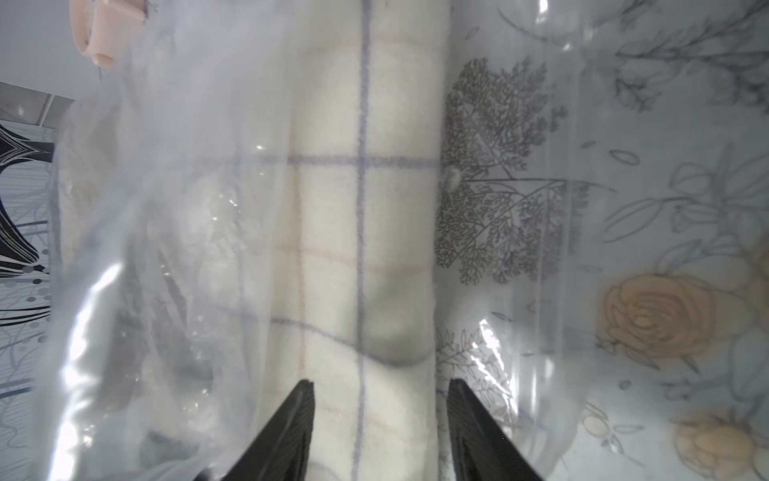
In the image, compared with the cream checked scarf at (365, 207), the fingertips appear lower.
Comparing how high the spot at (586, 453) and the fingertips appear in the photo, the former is lower.
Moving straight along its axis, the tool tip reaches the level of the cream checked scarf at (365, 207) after 31 mm.
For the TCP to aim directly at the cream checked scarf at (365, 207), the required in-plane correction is 6 mm to the left and 54 mm up.
